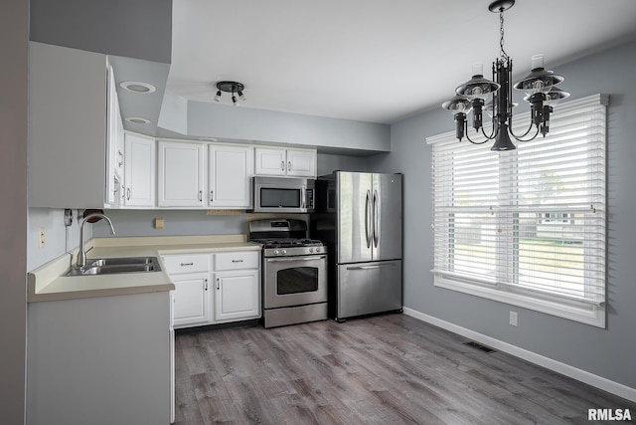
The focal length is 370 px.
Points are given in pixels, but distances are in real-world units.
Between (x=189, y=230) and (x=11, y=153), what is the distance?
9.10 feet

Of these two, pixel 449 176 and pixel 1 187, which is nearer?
pixel 1 187

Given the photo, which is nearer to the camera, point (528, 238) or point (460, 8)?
point (460, 8)

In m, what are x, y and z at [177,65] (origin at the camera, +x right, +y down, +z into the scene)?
(-1.09, -1.14, 2.88)

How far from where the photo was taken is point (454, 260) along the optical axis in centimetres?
391

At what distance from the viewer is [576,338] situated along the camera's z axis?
2777 mm

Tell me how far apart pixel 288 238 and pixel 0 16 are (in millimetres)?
3503

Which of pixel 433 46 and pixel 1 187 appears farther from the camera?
pixel 433 46

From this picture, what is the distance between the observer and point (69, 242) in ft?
8.82

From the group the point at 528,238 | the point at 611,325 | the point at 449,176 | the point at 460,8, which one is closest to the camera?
the point at 460,8

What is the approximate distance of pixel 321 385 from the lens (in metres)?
2.68

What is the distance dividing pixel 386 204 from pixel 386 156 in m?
0.80

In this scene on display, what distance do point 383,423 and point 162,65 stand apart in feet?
7.79

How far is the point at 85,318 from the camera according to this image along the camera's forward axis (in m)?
1.76

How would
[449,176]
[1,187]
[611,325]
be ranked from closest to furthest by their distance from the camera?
[1,187] → [611,325] → [449,176]

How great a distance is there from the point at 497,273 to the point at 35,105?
356cm

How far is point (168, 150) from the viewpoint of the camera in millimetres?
3977

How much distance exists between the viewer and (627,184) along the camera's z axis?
2.51m

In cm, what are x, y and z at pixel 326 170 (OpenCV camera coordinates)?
(12, -58, 516)

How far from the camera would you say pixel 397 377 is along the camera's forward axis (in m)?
2.80

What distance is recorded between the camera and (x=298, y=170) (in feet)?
15.1

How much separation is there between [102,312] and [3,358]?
15.7 inches

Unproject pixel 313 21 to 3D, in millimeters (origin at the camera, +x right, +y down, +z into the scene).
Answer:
(-27, -1147, 2236)
